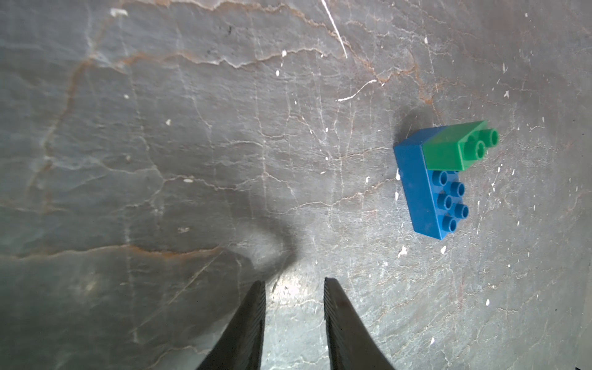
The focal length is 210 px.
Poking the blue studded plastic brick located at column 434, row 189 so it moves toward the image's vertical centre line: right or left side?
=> right
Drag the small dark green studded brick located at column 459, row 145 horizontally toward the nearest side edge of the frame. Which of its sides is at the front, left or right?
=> right
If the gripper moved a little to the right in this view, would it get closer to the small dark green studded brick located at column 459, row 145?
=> yes
